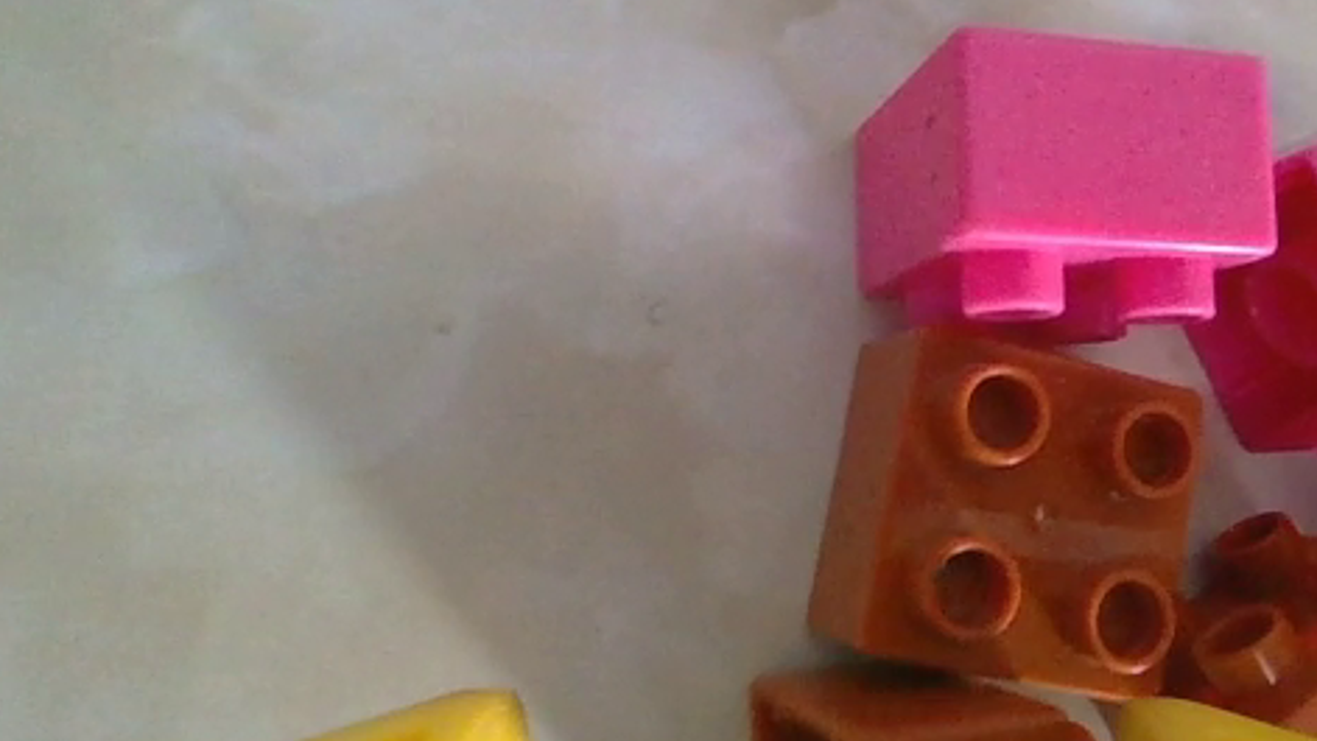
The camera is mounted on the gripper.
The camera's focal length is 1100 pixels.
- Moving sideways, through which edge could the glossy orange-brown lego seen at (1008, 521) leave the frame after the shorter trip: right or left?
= right
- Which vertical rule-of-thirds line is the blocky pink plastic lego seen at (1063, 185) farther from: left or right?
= left
